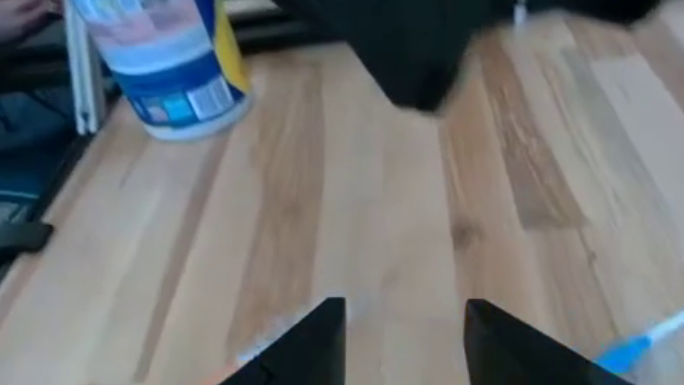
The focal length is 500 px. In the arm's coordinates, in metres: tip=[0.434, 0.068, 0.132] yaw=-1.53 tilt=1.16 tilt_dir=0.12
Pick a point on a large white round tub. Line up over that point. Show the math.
Large white round tub: pixel (159, 31)
Where the gripper would land: below the picture
Error right in the picture ≈ -0.171 m
Error up in the picture ≈ 0.304 m
Picture right, in the arm's axes = (cos(yaw), sin(yaw)) = (cos(-1.53), sin(-1.53)) = (0.041, -0.999)
Picture up, in the arm's axes = (-sin(yaw), cos(yaw)) = (0.999, 0.041)
Move = error right × picture right + error up × picture up = -0.171 × (0.041, -0.999) + 0.304 × (0.999, 0.041) = (0.297, 0.183) m
Goal = tip + move = (0.434, 0.068) + (0.297, 0.183) = (0.731, 0.251) m
Length of the move = √(0.297² + 0.183²) = 0.349 m
Already lined up (within 0.02 m)? 0.349 ≥ 0.02, so no
